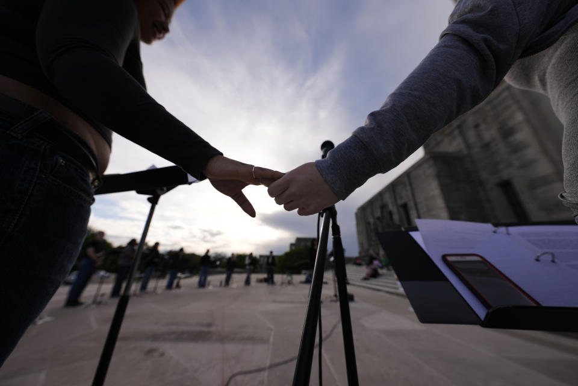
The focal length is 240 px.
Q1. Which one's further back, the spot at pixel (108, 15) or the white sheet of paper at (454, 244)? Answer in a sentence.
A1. Of the pair the spot at pixel (108, 15) and the white sheet of paper at (454, 244), the one farther out is the white sheet of paper at (454, 244).

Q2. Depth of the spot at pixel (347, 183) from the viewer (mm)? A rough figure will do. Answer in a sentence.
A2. In camera coordinates, the spot at pixel (347, 183) has a depth of 361 millimetres.

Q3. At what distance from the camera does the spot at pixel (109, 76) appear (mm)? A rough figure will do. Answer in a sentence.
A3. Looking through the camera, the spot at pixel (109, 76) is about 343 millimetres away.

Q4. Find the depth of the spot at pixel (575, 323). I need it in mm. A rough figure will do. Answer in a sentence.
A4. Along the camera's viewing axis, the spot at pixel (575, 323) is 335 millimetres out.

